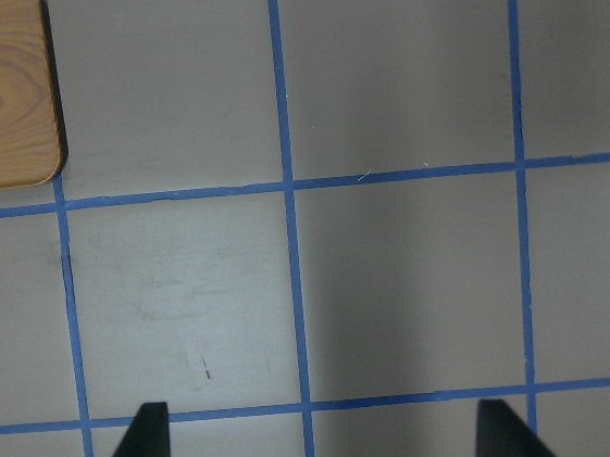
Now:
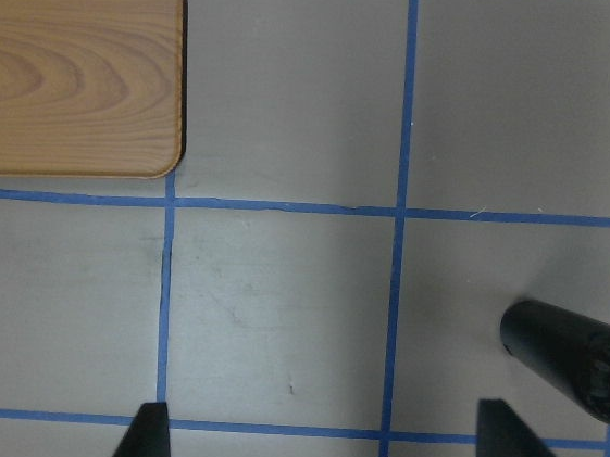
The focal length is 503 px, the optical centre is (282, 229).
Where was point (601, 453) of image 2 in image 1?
[524, 396]
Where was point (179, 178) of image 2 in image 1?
[66, 181]
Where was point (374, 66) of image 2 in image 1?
[241, 44]
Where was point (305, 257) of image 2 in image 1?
[201, 243]
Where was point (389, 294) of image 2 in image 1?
[290, 268]
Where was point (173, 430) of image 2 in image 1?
[97, 429]
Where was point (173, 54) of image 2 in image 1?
[41, 60]
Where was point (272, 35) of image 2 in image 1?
[135, 27]
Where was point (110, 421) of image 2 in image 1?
[37, 429]
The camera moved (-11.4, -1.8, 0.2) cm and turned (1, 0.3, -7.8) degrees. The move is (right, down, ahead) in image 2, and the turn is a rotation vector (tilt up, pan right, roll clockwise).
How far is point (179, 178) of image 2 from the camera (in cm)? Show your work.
Match in image 1: (66, 181)
Lens distortion: small
Corrected for the turn = (66, 181) rotated by (-1, -0.3, 7.8) degrees = (71, 161)
Disparity in x = 71 - 179 = -108 px
Pixels from centre = 71 - 282 = -211 px
Depth = (focal length * move right - pixels from centre * move ahead) / disparity = (503 * (-11.4) - (-211) * 0.2) / (-108) = (-5734.2 - (-42.2)) / (-108) = -5692 / (-108) = 52.7 cm
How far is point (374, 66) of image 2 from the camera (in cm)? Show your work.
Match in image 1: (241, 44)
Lens distortion: small
Corrected for the turn = (241, 44) rotated by (-1, -0.3, 7.8) degrees = (263, 50)
Disparity in x = 263 - 374 = -111 px
Pixels from centre = 263 - 282 = -19 px
Depth = (focal length * move right - pixels from centre * move ahead) / disparity = (503 * (-11.4) - (-19) * 0.2) / (-111) = (-5734.2 - (-3.8)) / (-111) = -5730.4 / (-111) = 51.6 cm
